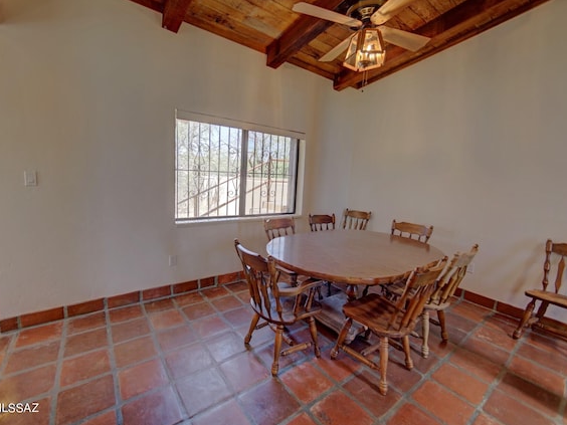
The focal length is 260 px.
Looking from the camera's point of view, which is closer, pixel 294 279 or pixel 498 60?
pixel 294 279

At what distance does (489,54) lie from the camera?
2.61 meters

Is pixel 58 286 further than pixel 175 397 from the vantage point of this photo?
Yes

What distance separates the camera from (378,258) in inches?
74.7

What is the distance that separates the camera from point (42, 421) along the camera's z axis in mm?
1261

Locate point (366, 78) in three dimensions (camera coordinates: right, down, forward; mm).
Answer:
(1089, -1771, 3427)

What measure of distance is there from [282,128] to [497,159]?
2282 millimetres

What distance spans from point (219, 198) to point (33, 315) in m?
1.92

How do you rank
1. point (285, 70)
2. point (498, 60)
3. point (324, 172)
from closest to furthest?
point (498, 60) < point (285, 70) < point (324, 172)

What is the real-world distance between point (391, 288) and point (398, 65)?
8.85ft

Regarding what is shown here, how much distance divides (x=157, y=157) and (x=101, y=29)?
108 centimetres

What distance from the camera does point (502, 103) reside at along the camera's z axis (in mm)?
2552

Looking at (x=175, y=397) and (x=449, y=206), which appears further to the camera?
(x=449, y=206)

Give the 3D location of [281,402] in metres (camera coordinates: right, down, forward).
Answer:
(-0.01, 1.10, 1.48)

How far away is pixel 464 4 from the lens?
2298mm

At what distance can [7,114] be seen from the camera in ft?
5.88

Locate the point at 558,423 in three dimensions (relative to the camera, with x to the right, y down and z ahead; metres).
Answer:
(1.51, 1.16, 1.47)

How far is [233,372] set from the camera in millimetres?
1679

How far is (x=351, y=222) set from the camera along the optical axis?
3.52 metres

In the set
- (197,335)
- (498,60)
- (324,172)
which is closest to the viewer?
(197,335)

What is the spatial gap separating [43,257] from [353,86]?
4.02 metres

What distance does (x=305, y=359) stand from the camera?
1848 millimetres

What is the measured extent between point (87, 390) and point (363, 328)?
190 centimetres
